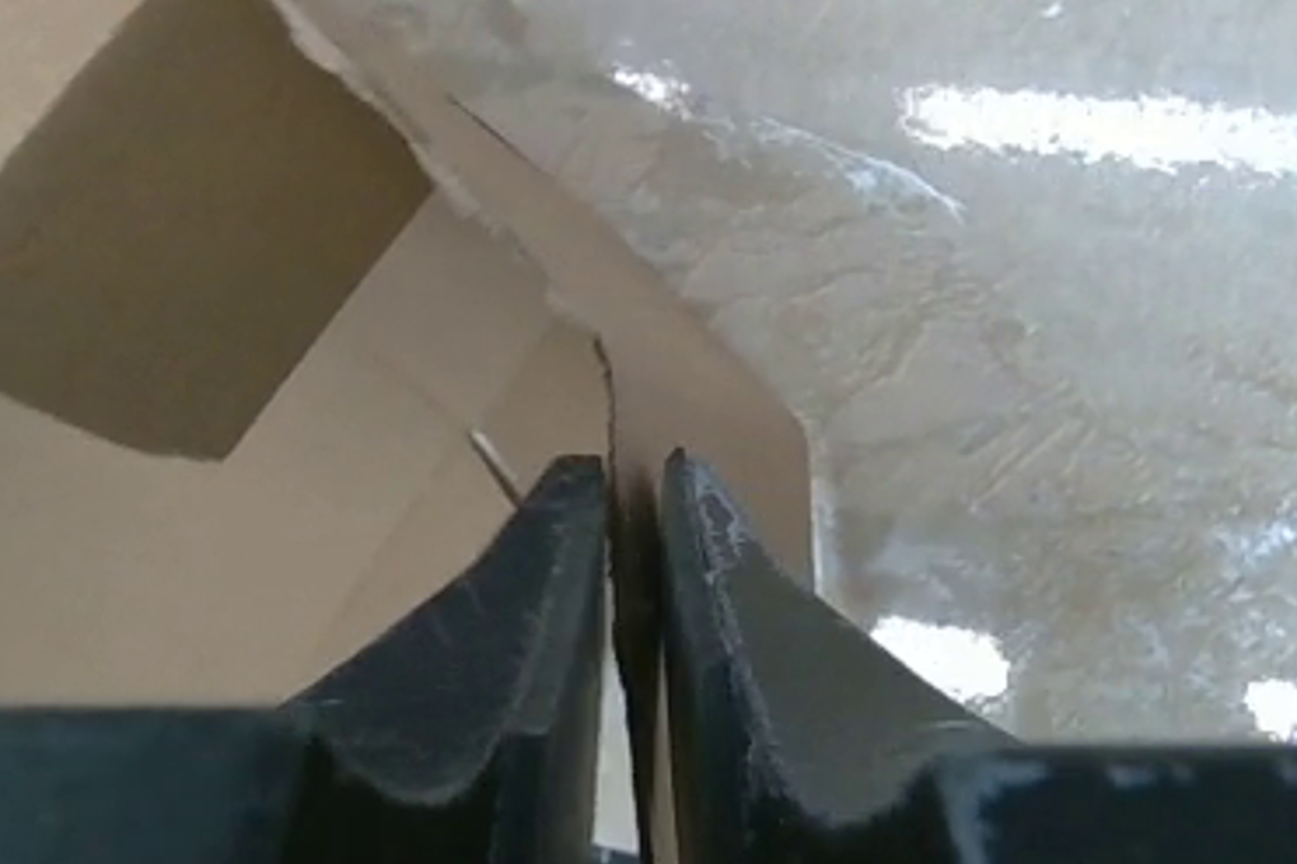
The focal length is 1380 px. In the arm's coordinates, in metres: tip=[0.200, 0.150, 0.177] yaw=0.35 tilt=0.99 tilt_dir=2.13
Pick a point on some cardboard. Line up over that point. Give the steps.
Cardboard: pixel (8, 323)
Spot straight below the gripper: (865, 451)
Error right in the image ≈ -0.077 m
Error up in the image ≈ 0.019 m
Image right, in the arm's axes = (cos(yaw), sin(yaw)) = (cos(0.35), sin(0.35)) = (0.939, 0.343)
Image up, in the arm's axes = (-sin(yaw), cos(yaw)) = (-0.343, 0.939)
Move = error right × image right + error up × image up = -0.077 × (0.939, 0.343) + 0.019 × (-0.343, 0.939) = (-0.079, -0.009) m
New position = tip + move = (0.200, 0.150) + (-0.079, -0.009) = (0.121, 0.141) m
Distance to move = √((-0.079)² + (-0.009)²) = 0.080 m
Lined up before the move (within 0.02 m)? 0.080 ≥ 0.02, so no
